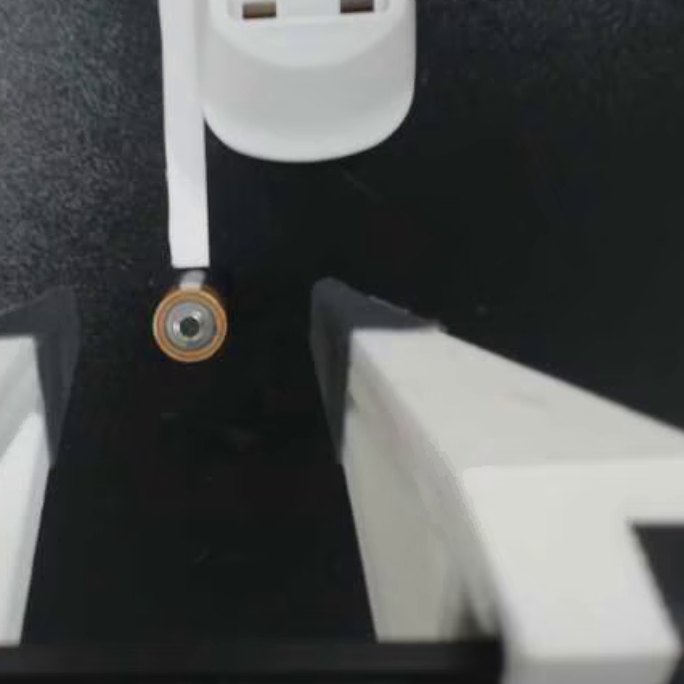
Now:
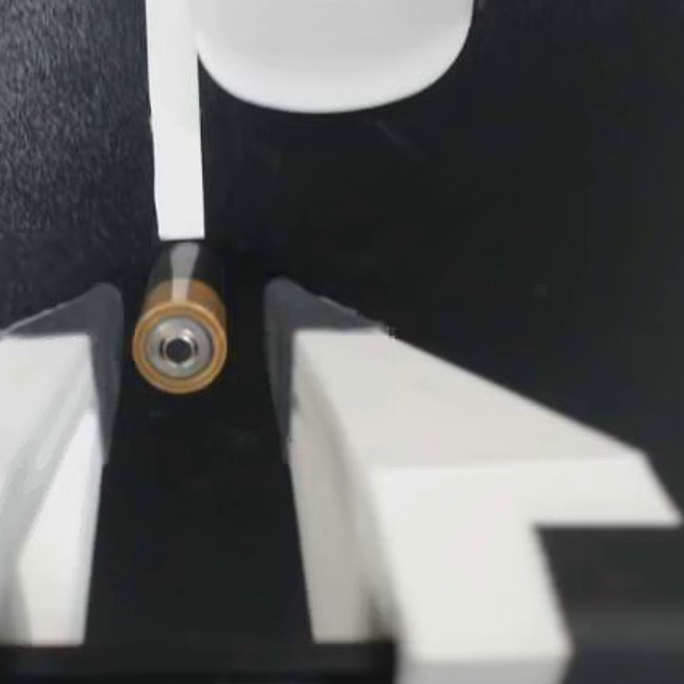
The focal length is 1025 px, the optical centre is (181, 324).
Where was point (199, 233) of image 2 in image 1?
[205, 262]
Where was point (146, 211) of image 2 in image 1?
[162, 244]
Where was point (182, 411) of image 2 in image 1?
[191, 411]
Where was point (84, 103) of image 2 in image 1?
[114, 159]
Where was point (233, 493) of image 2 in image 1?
[234, 483]
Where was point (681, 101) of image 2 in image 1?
[584, 156]
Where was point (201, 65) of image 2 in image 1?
[207, 126]
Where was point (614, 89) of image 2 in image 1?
[531, 146]
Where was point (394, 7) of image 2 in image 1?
[353, 77]
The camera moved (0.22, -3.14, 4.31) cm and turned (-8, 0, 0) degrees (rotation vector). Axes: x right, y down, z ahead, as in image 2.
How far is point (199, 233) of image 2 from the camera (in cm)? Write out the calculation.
Same point in image 1: (205, 262)
Lens distortion: small
Without the rotation = (205, 262) rotated by (8, 0, 0) degrees = (205, 116)
Parallax in y = 116 - 233 = -117 px
Pixels from centre = 116 - 324 = -208 px
Depth = (focal length · move down - pixels from centre · move ahead) / parallax = (1025 · (-3.14) - (-208) · 4.31) / (-117) = (-3218.5 - (-896.48)) / (-117) = -2322.02 / (-117) = 19.8 cm
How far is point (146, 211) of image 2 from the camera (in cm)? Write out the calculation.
Same point in image 1: (162, 244)
Lens distortion: small
Without the rotation = (162, 244) rotated by (8, 0, 0) degrees = (162, 97)
Parallax in y = 97 - 211 = -114 px
Pixels from centre = 97 - 324 = -227 px
Depth = (focal length · move down - pixels from centre · move ahead) / parallax = (1025 · (-3.14) - (-227) · 4.31) / (-114) = (-3218.5 - (-978.37)) / (-114) = -2240.13 / (-114) = 19.7 cm
